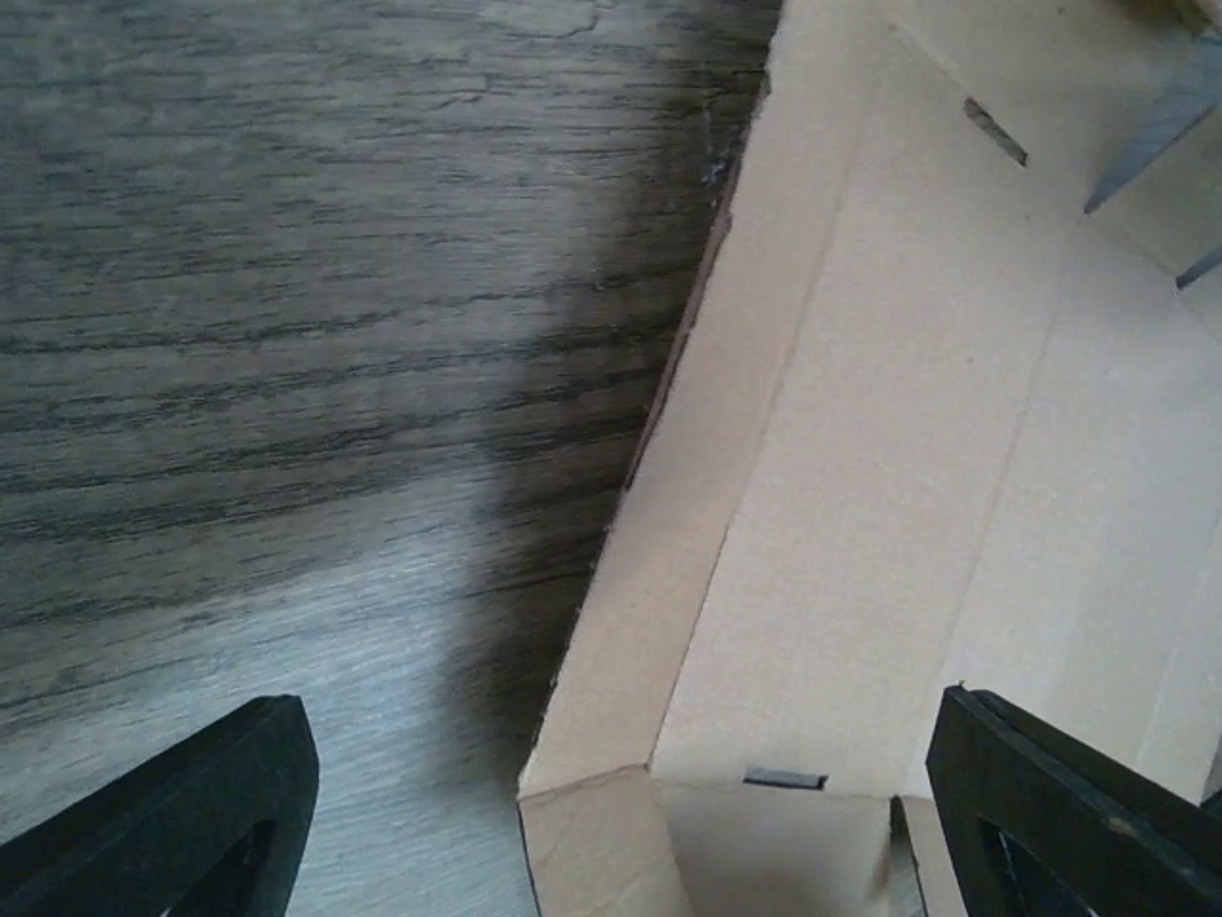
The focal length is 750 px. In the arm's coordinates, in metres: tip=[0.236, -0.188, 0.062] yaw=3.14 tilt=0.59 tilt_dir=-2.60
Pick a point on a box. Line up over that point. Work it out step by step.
Box: at (930, 469)
Where the gripper would land: (479, 612)
Gap right in the picture ≈ 0.128 m
Gap up in the picture ≈ 0.016 m
Picture right, in the arm's axes = (cos(yaw), sin(yaw)) = (cos(3.14), sin(3.14)) = (-1.000, 0.002)
Picture up, in the arm's axes = (-sin(yaw), cos(yaw)) = (-0.002, -1.000)
Move = gap right × picture right + gap up × picture up = 0.128 × (-1.000, 0.002) + 0.016 × (-0.002, -1.000) = (-0.128, -0.016) m
Goal = tip + move = (0.236, -0.188) + (-0.128, -0.016) = (0.108, -0.204) m
Length of the move = √((-0.128)² + (-0.016)²) = 0.129 m
Lined up before moving (within 0.02 m)? 0.129 ≥ 0.02, so no
